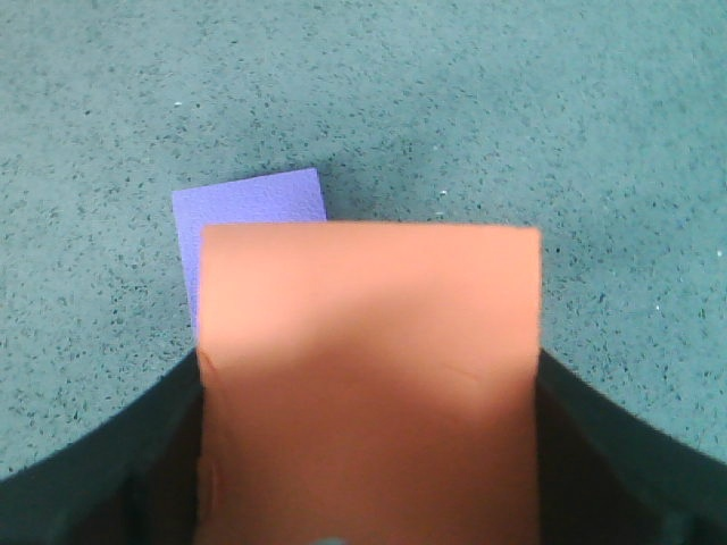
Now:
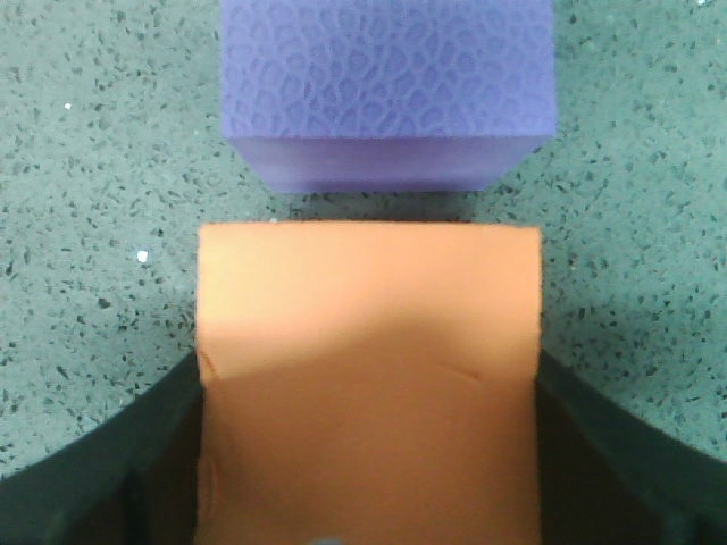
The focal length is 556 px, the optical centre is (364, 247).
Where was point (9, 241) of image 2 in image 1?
[72, 401]
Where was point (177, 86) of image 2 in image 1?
[159, 291]
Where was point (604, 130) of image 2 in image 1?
hidden
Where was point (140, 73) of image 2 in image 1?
[136, 287]
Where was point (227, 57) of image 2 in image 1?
[191, 301]
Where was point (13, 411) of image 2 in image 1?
hidden
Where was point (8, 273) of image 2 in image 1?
[74, 420]
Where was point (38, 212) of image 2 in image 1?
[87, 380]
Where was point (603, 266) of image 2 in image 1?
hidden
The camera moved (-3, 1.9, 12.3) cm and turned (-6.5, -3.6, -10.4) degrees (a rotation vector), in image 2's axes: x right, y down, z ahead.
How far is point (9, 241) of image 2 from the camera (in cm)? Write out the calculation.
Match in image 1: (72, 401)
Lens distortion: small
With the camera's turn undone = (72, 401) rotated by (6.5, 3.6, 10.4) degrees = (104, 283)
Disparity in x = 104 - 9 = 95 px
Pixels from centre = 104 - 364 = -260 px
Depth = (focal length × move right - pixels from centre × move ahead) / disparity = (556 × (-3) - (-260) × 12.3) / 95 = (-1668 - (-3198)) / 95 = 1530 / 95 = 16.1 cm
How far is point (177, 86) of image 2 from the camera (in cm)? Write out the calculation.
Match in image 1: (159, 291)
Lens distortion: small
With the camera's turn undone = (159, 291) rotated by (6.5, 3.6, 10.4) degrees = (199, 194)
Disparity in y = 194 - 86 = 108 px
Pixels from centre = 194 - 247 = -53 px
Depth = (focal length × move down - pixels from centre × move ahead) / disparity = (556 × 1.9 - (-53) × 12.3) / 108 = (1056.4 - (-651.9)) / 108 = 1708.3 / 108 = 15.8 cm
